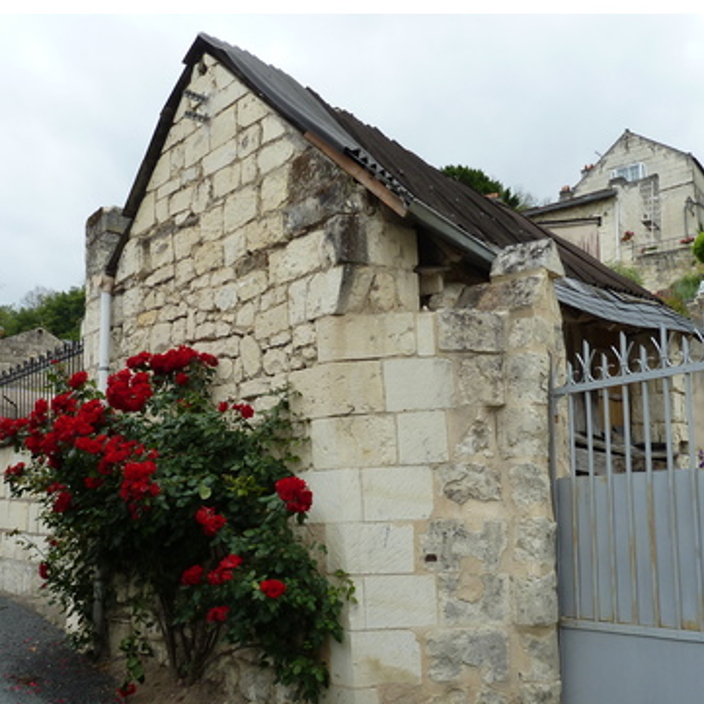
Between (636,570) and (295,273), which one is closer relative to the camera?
(636,570)

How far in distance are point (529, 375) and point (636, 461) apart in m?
2.02

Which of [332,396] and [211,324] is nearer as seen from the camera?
[332,396]

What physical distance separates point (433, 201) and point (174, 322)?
6.49ft

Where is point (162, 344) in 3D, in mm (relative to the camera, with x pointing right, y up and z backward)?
(-1351, 53, -5552)

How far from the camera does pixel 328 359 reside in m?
3.97

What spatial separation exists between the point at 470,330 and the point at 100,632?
11.7 feet

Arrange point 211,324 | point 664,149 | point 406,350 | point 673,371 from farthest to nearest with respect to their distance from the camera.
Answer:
point 664,149 > point 211,324 > point 406,350 > point 673,371

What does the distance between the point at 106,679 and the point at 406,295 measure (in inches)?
131

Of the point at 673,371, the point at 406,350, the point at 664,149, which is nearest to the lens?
the point at 673,371

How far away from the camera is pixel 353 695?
360 cm

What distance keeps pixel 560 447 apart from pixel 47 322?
29139 mm

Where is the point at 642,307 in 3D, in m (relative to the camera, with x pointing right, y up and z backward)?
(2.37, 0.36, -6.31)

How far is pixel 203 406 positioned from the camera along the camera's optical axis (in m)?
4.68

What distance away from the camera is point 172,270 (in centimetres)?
554

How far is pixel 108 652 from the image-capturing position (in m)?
5.40

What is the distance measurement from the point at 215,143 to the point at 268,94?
27.3 inches

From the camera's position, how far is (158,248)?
5.74 meters

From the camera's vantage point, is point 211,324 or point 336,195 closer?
point 336,195

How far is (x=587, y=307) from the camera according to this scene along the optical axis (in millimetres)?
4825

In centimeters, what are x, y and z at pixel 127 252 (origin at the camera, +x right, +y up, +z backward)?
(-175, 77, -611)

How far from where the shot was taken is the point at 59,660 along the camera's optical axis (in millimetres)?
5495

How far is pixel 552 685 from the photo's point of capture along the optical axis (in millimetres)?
3539
